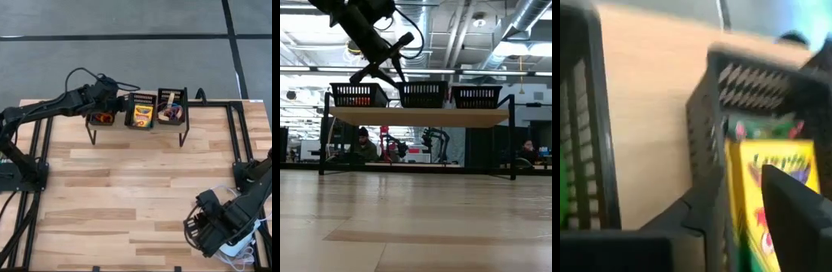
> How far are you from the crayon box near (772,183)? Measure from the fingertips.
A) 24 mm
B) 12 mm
A
